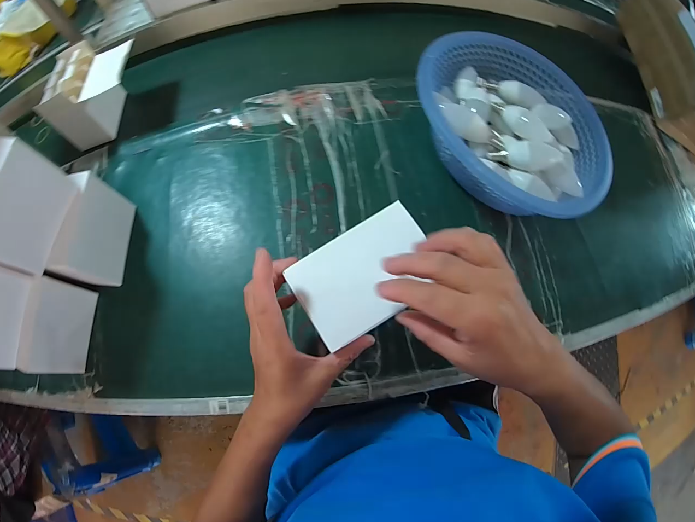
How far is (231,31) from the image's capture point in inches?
20.28

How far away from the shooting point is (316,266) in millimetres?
269

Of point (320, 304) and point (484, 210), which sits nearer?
point (320, 304)

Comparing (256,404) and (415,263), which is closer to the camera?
(415,263)

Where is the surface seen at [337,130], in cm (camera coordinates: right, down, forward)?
(-0.9, -18.0, 43.8)

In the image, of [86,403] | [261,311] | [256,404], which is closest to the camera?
[261,311]

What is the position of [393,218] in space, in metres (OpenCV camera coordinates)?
(0.039, -0.036, 0.282)

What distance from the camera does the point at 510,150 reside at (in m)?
0.355

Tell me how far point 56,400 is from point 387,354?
47.9cm

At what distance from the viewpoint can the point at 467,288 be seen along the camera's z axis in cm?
20.4

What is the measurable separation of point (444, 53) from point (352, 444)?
1.672 feet

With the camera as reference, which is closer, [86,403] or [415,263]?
[415,263]

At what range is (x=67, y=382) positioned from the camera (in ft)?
1.092

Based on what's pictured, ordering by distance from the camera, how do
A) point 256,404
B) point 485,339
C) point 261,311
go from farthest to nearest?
point 256,404
point 261,311
point 485,339

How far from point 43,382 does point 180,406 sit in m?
0.265

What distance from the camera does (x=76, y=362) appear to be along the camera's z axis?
325 mm

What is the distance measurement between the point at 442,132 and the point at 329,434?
1.235ft

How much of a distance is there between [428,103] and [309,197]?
0.607 ft

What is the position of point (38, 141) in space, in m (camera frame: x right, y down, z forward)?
(-0.645, -0.279, 0.455)

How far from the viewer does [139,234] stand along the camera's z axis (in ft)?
1.287

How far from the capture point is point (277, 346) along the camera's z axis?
234 millimetres

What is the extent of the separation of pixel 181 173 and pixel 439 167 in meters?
0.357

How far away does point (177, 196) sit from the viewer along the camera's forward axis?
0.406m
